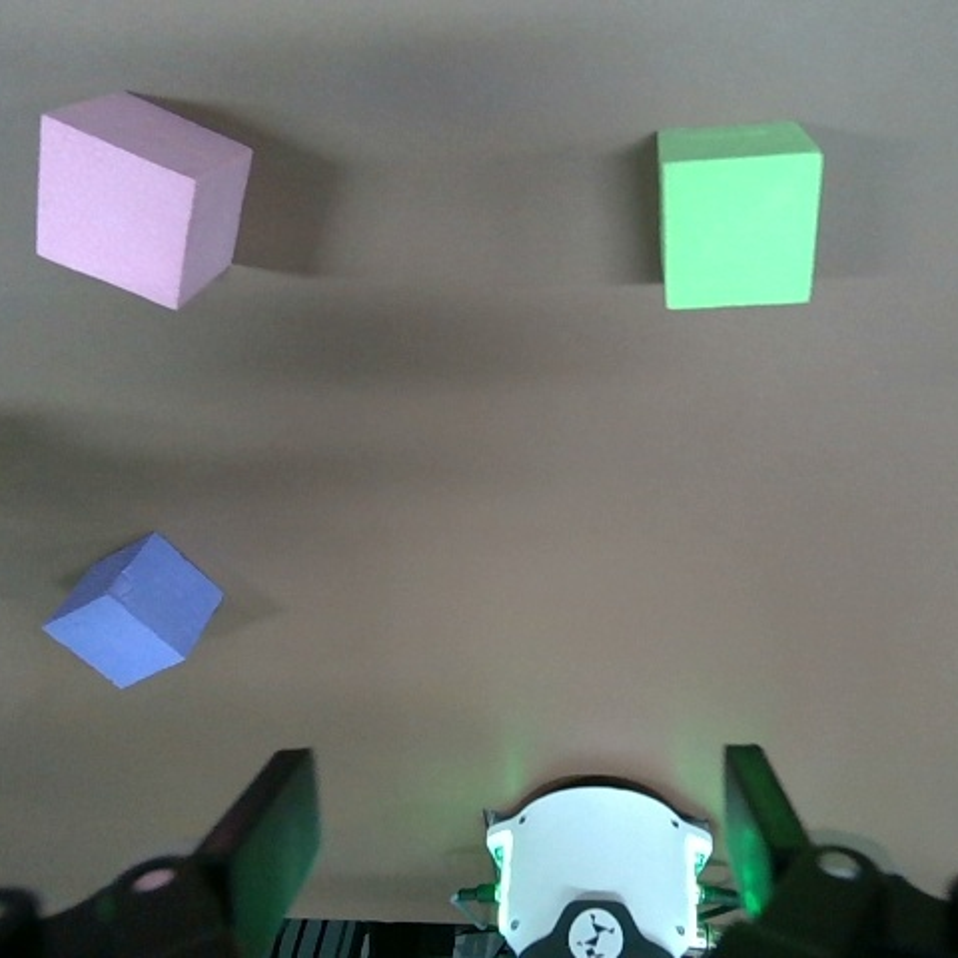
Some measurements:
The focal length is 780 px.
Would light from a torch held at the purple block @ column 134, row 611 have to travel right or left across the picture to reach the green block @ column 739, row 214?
right
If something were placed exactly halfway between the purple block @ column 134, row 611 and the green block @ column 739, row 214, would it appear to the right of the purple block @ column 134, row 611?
yes
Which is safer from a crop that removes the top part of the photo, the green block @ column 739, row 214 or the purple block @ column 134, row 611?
the purple block
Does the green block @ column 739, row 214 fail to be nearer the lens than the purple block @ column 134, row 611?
no
